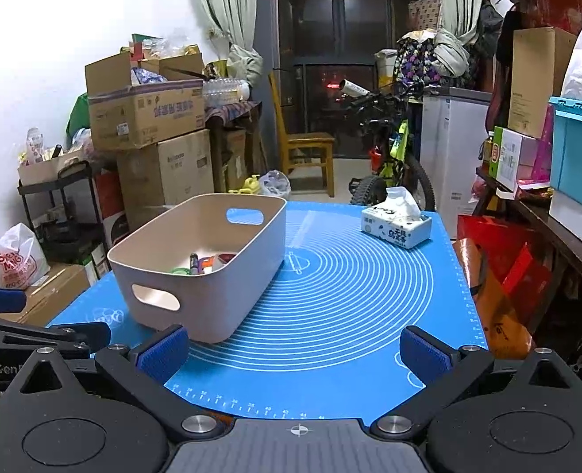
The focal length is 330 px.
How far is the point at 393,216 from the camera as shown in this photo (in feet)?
2.21

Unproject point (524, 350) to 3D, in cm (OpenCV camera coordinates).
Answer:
(62.9, 30.0, 69.1)

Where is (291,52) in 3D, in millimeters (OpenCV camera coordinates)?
(-11, -1797, 2875)

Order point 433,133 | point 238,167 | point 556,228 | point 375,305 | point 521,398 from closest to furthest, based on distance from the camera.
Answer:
point 521,398, point 375,305, point 556,228, point 433,133, point 238,167

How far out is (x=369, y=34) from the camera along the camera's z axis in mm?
2844

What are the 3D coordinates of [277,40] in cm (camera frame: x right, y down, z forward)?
(-11.7, -158.2, 234.0)

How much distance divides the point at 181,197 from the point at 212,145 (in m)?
0.36

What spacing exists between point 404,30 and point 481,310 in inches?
120.12

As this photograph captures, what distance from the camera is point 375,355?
39.2 cm

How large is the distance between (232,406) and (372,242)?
46.6cm

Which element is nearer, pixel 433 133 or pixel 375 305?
pixel 375 305

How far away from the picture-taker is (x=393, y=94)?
1469 mm

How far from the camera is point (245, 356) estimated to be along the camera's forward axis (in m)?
0.40

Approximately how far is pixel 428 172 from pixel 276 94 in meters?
1.12

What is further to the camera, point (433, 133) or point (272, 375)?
point (433, 133)

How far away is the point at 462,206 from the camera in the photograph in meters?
1.59

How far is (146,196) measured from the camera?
1.26m

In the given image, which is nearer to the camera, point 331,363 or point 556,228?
point 331,363

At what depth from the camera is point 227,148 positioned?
183.3 cm

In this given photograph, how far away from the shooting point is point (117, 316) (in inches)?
18.77

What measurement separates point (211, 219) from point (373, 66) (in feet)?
10.02

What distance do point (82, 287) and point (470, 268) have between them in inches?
52.21

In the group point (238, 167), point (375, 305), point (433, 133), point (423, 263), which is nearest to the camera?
point (375, 305)
